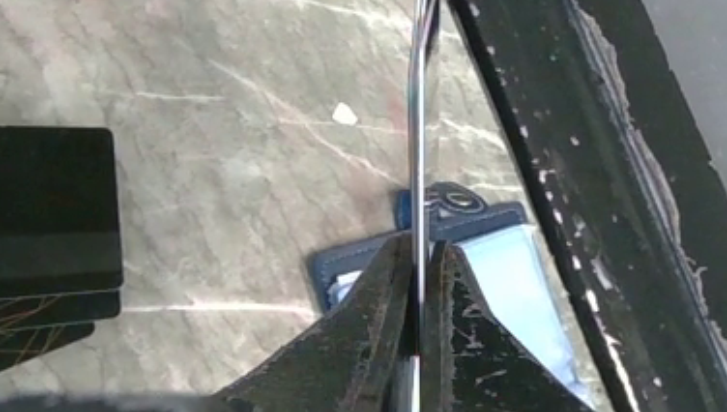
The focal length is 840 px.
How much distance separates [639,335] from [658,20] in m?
0.18

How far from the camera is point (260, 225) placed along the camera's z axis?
12.23 inches

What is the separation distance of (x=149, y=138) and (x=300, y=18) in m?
0.08

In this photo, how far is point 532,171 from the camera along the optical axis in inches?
14.81

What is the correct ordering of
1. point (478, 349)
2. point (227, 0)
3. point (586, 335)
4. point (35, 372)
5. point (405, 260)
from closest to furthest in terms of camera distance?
1. point (478, 349)
2. point (405, 260)
3. point (35, 372)
4. point (227, 0)
5. point (586, 335)

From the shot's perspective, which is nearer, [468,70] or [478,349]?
[478,349]

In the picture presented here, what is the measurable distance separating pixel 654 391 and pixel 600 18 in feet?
0.61

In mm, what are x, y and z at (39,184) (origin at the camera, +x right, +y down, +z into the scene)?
(-99, -7, 271)

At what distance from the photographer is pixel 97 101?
29.6 cm

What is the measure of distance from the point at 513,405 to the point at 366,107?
0.27 metres

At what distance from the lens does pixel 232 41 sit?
0.32 meters

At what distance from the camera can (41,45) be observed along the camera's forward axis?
0.960 feet

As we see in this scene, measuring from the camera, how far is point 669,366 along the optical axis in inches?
15.07

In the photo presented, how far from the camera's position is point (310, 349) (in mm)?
96

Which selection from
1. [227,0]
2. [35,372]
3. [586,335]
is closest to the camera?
[35,372]

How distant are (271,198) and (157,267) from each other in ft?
0.16

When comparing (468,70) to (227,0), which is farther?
(468,70)

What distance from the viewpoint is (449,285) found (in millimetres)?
117

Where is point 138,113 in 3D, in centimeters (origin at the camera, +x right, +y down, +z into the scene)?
(-7.7, -3.3, 30.1)

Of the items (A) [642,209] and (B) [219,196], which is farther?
(A) [642,209]

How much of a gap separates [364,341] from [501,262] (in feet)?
0.83

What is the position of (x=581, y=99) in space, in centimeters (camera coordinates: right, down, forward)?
(10.7, -5.2, 39.9)

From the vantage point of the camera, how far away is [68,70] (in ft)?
0.97
